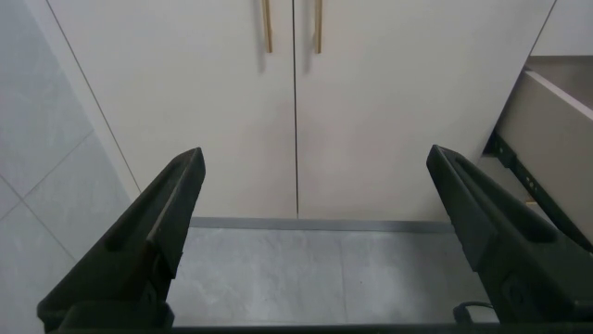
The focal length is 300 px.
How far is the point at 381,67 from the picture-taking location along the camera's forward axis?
548 millimetres

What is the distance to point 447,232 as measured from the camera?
36.36 inches

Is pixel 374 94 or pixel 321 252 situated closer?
pixel 374 94

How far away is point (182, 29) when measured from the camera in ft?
1.694

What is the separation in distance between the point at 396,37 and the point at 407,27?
0.074 feet

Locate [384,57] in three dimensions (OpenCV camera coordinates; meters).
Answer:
(0.159, -0.202, 0.536)

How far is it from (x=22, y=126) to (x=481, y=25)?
30.80 inches

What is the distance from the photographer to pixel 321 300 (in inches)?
30.84

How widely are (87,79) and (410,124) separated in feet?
2.145

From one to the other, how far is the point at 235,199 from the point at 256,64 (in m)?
0.371

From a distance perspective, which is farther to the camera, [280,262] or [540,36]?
[280,262]

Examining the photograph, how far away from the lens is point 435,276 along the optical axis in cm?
82.1

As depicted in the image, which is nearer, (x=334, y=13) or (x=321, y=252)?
(x=334, y=13)

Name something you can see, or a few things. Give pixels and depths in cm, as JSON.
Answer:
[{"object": "cabinet doors", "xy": [300, 91], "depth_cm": 58.7}]

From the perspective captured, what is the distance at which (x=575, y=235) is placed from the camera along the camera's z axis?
448 millimetres

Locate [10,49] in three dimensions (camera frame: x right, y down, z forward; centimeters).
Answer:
(-45.4, -19.3, 47.2)

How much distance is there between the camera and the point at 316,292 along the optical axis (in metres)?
0.799

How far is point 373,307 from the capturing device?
30.09 inches
